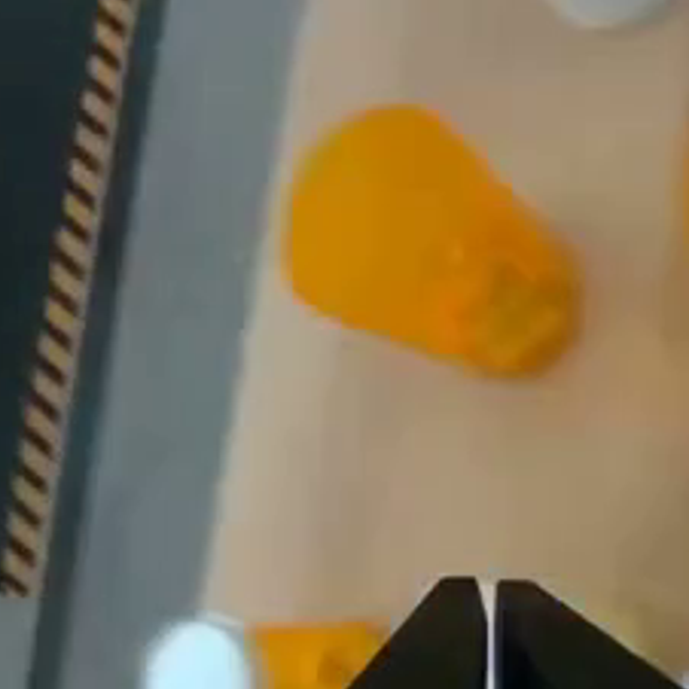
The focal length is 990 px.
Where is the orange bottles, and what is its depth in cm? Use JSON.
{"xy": [431, 239], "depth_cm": 18.8}
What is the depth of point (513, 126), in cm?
24.4
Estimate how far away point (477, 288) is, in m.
0.203
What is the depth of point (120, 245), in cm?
166.0
